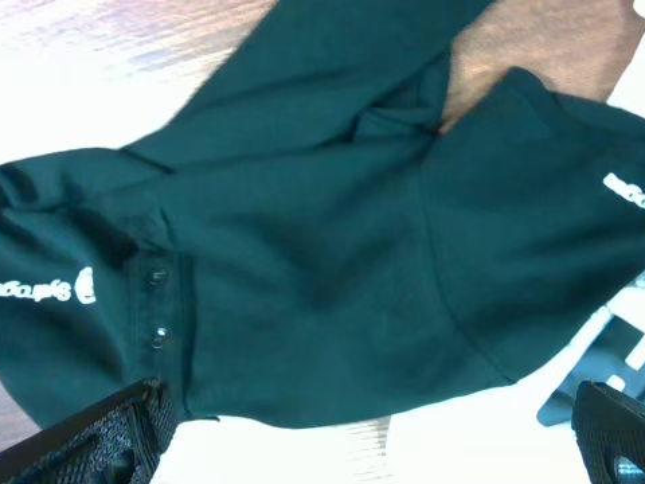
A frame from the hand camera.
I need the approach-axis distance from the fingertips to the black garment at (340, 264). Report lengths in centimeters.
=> The black garment at (340, 264) lies ahead of the gripper tips, along the gripper axis, by 19.1 cm.
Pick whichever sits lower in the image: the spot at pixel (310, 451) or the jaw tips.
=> In the image, the spot at pixel (310, 451) appears lower than the jaw tips.
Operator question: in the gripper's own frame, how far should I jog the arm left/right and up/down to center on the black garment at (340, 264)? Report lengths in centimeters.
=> The sideways and vertical offset from the gripper's axis to the black garment at (340, 264) is 2.4 cm to the left and 6.6 cm down.
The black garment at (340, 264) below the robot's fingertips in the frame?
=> No.
